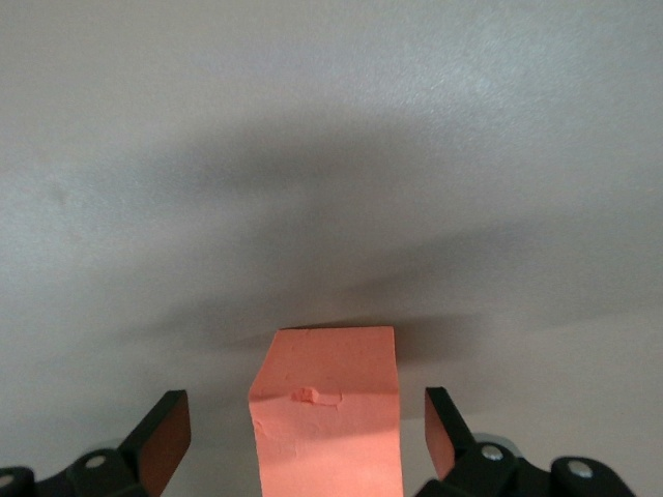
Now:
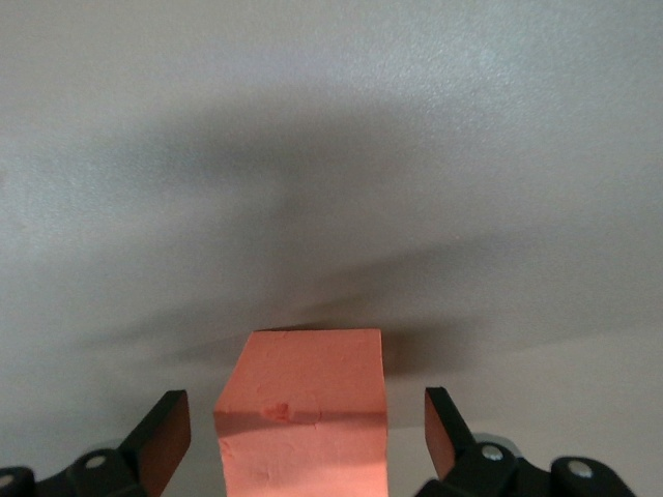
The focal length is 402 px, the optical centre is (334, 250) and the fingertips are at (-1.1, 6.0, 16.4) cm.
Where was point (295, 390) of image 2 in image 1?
[318, 377]
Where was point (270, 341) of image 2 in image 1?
[295, 337]
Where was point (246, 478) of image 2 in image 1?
[276, 455]
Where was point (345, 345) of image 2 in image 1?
[361, 340]
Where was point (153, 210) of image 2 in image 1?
[192, 222]
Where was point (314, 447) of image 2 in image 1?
[335, 427]
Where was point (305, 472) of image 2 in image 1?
[327, 449]
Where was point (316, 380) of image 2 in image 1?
[336, 369]
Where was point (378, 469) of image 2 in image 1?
[392, 446]
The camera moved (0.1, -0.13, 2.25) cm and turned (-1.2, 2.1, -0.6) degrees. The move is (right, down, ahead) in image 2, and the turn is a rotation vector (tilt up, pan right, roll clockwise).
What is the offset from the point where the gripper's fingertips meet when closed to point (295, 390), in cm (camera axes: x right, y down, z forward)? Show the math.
Same point in image 1: (318, 377)
Lens distortion: small
Corrected for the turn = (318, 377) rotated by (1.2, -2.1, 0.6) degrees = (302, 368)
Shift in y = 368 - 390 = -22 px
Pixels from centre = 368 - 250 = 118 px
Depth = (focal length · move down - pixels from centre · move ahead) / shift = (402 · (-0.13) - 118 · 2.25) / (-22) = (-52.26 - 265.5) / (-22) = -317.76 / (-22) = 14.4 cm
Right of the camera = (x - centre x) · depth / focal length = (295 - 334) · 14.4 / 402 = -1.4 cm
Down from the camera = (y - centre y) · depth / focal length = (390 - 250) · 14.4 / 402 = 5.0 cm
From the fingertips = (right, down, depth) - fingertips = (-1.4, 5.0, 14.4) - (-1.1, 6.0, 16.4) = (-0.3, -1.0, -2.0) cm
Between the fingers? maybe
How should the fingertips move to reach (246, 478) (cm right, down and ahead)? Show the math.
Same point in image 1: (276, 455)
Lens distortion: small
Corrected for the turn = (276, 455) rotated by (1.2, -2.1, 0.6) degrees = (259, 445)
Shift in y = 445 - 478 = -33 px
Pixels from centre = 445 - 250 = 195 px
Depth = (focal length · move down - pixels from centre · move ahead) / shift = (402 · (-0.13) - 195 · 2.25) / (-33) = (-52.26 - 438.75) / (-33) = -491.01 / (-33) = 14.9 cm
Right of the camera ≈ -3.3 cm
Down from the camera ≈ 8.6 cm
From the fingertips = (right, down, depth) - fingertips = (-3.3, 8.6, 14.9) - (-1.1, 6.0, 16.4) = (-2.2, 2.6, -1.5) cm
Between the fingers? no
